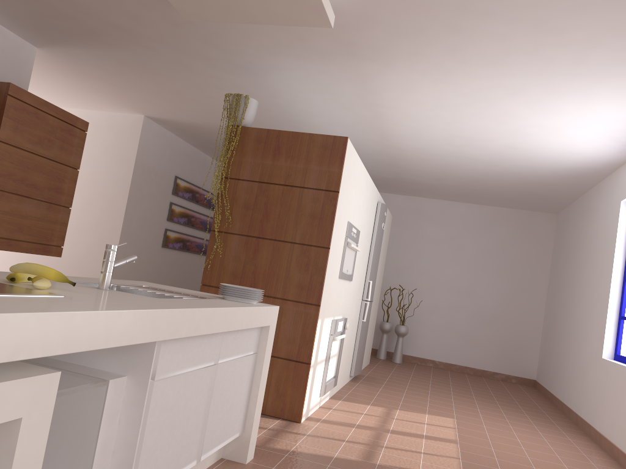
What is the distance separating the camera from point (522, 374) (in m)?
7.72

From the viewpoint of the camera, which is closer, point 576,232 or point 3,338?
point 3,338

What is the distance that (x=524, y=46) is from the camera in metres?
3.14

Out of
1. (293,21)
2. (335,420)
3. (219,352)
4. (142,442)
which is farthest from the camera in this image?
(335,420)

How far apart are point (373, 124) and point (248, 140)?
5.13 ft

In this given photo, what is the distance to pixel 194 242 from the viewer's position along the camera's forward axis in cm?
784

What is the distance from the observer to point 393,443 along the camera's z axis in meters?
3.56

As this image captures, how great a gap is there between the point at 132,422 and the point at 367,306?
160 inches

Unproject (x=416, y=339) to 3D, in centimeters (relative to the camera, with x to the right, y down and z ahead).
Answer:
(154, 158, 811)

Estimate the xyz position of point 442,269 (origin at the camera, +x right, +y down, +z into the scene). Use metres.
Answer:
(1.94, 0.53, 8.15)

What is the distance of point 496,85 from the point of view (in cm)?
375

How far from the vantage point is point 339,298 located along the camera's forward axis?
14.4 feet

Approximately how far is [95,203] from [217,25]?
3.39 m

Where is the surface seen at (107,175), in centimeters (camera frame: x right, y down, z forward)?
(-235, -67, 620)

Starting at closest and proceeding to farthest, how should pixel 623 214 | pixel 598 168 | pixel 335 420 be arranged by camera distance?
pixel 335 420
pixel 623 214
pixel 598 168

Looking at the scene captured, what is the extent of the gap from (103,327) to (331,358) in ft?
10.3

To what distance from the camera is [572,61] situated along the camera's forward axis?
3218 mm

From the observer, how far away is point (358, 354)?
5655 mm

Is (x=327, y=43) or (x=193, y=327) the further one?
(x=327, y=43)

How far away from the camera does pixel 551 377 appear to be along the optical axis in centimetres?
674

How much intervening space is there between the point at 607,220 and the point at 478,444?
2741mm

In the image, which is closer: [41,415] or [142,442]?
[41,415]

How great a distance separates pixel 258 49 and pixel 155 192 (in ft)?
10.9
